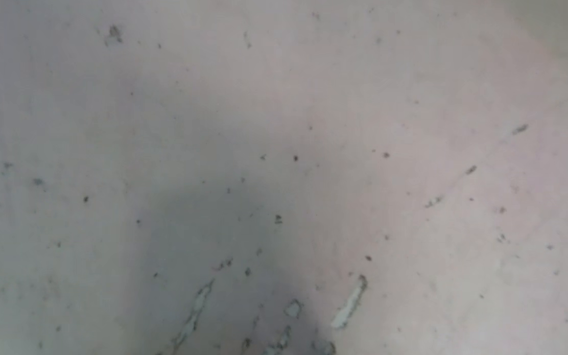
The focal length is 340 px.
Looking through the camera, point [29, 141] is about 8.7 centimeters away.
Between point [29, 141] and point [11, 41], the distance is 2.5 centimeters.
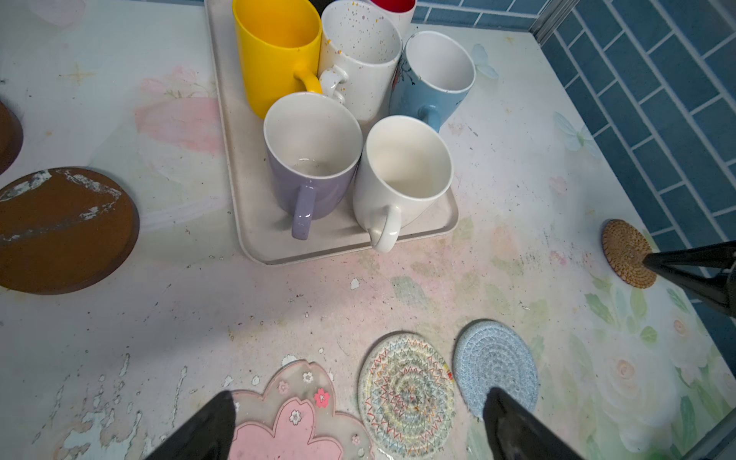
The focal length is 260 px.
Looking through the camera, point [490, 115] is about 43.8 centimeters away.
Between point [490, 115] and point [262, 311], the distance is 45.6 centimeters.
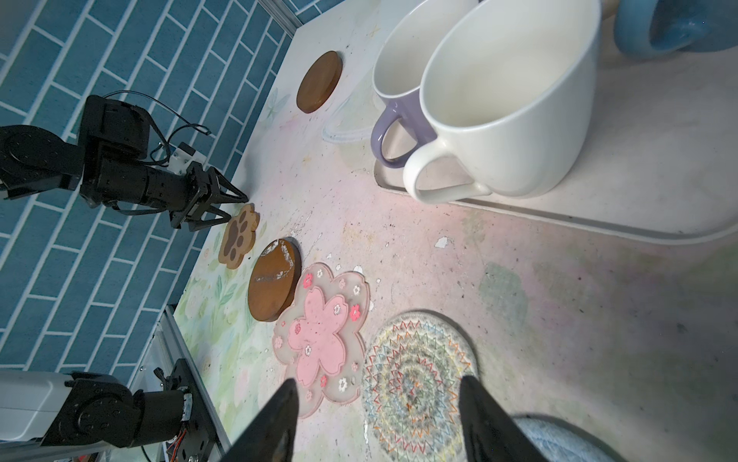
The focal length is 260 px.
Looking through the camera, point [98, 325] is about 54.5 centimeters away.
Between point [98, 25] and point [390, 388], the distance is 73.6 centimeters.
